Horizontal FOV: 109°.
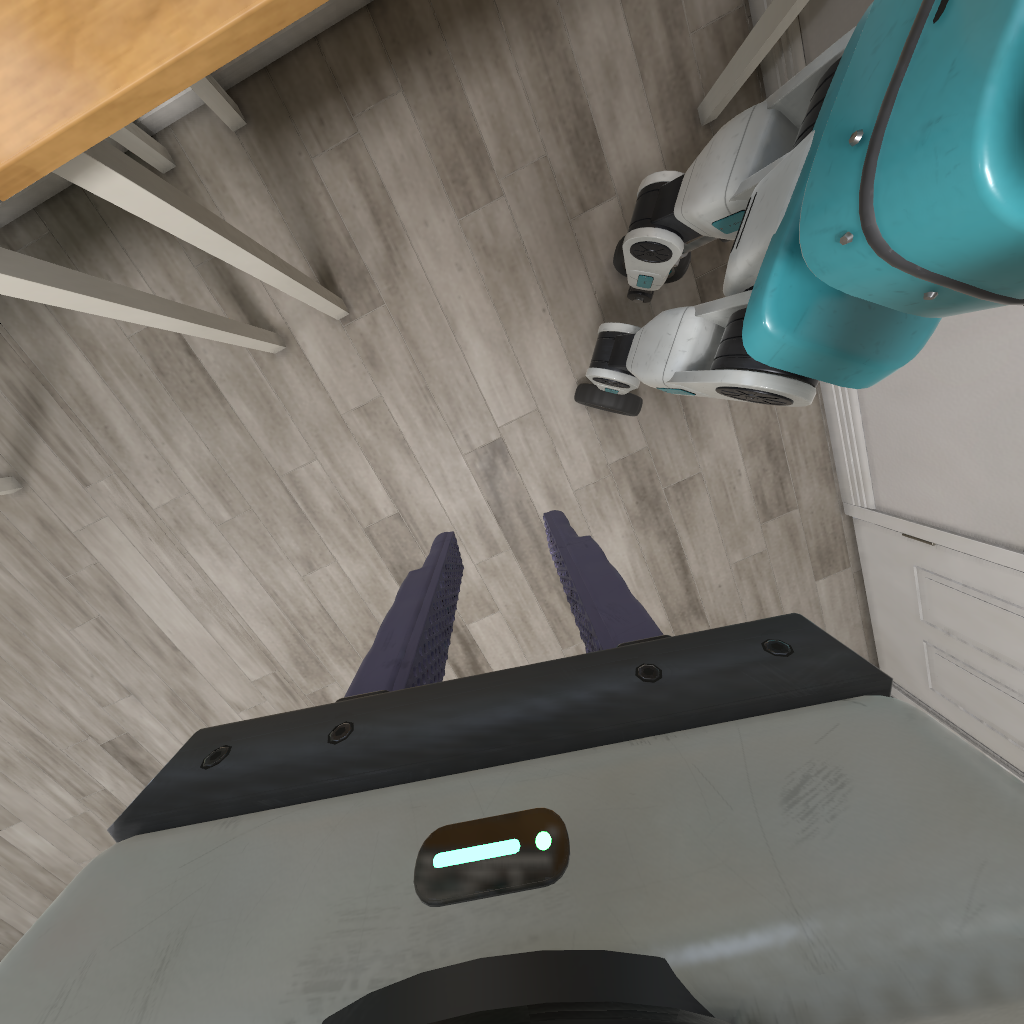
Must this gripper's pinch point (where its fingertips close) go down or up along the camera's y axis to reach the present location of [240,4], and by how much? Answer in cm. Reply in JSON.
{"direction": "up", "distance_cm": 45.5}

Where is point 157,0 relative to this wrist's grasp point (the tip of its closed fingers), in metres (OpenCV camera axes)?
(-0.298, -0.454, 0.102)

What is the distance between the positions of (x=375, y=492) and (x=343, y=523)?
0.562 feet

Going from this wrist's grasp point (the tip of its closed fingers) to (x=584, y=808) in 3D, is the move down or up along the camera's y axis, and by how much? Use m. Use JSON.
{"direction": "down", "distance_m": 0.022}

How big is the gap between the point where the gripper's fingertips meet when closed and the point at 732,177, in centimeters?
66.7

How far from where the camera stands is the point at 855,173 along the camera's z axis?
0.23 m

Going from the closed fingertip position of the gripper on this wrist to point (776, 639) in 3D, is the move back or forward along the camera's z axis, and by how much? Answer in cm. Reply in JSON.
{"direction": "back", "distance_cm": 13.9}

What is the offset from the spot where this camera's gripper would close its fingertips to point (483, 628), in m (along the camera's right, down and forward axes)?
(-0.111, 0.459, 1.272)

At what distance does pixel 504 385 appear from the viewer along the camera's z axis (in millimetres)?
1208

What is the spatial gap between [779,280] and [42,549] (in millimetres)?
2195

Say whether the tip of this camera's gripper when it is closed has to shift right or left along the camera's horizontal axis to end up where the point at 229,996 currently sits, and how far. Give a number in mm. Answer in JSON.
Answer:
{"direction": "left", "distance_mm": 24}

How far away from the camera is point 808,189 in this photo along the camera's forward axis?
0.26m

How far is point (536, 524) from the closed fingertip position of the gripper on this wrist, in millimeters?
1155

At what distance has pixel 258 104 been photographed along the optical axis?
970 mm

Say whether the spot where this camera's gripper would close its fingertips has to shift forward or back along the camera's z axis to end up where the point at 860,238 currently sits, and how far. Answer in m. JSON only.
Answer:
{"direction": "forward", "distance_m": 0.031}

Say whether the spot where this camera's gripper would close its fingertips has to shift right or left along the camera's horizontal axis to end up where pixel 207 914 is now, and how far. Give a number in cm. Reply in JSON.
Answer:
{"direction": "left", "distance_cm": 3.2}

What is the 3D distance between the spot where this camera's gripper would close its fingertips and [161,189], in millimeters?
718

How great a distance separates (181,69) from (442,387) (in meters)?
0.87

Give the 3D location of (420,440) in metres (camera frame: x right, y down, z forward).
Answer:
(-0.315, -0.246, 1.248)

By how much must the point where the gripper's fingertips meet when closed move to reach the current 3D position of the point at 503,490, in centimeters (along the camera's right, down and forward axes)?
(-2.6, -9.5, 110.6)
